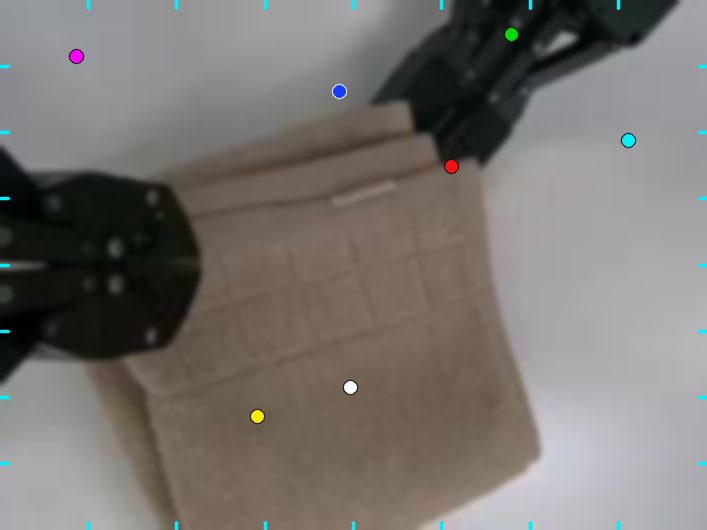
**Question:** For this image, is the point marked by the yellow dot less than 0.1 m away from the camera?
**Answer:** No.

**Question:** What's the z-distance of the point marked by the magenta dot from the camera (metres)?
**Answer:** Its depth is about 0.207 m.

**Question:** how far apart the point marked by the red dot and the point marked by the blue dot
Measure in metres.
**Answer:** 0.073 m or so.

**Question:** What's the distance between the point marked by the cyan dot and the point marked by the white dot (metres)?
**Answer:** My estimate is 0.246 m.

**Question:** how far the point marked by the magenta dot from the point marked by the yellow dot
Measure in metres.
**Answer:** Looks like 0.175 m.

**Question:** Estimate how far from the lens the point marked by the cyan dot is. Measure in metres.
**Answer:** Approximately 0.312 m.

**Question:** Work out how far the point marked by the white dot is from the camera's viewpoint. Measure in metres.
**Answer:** Roughly 0.225 m from the viewpoint.

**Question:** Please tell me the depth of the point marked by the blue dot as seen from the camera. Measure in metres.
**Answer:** About 0.246 m from the camera.

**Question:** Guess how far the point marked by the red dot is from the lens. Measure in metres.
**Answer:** Its depth is about 0.220 m.

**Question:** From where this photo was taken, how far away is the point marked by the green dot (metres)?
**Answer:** 0.205 m or so.

